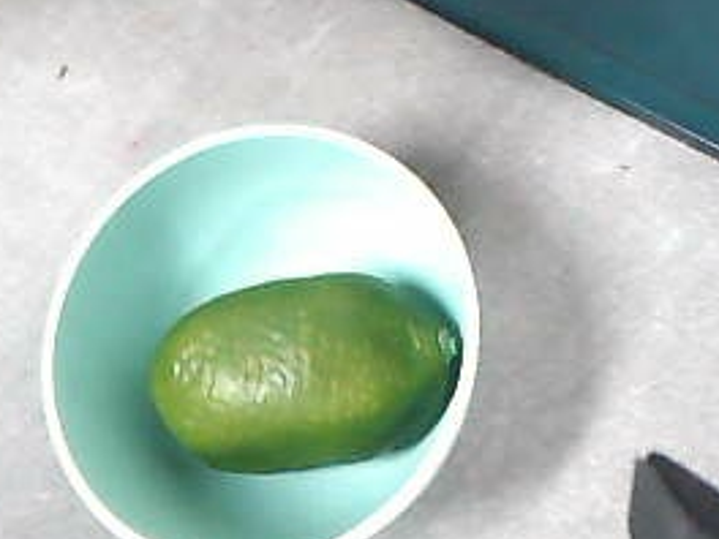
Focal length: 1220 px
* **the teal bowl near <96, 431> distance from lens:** 13 inches.
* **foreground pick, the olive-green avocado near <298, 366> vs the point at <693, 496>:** The point at <693, 496>.
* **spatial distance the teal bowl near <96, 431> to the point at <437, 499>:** 4 inches.
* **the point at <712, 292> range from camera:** 14 inches.
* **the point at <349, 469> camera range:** 14 inches.
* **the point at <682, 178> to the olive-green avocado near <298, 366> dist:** 5 inches.
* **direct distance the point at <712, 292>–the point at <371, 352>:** 4 inches.
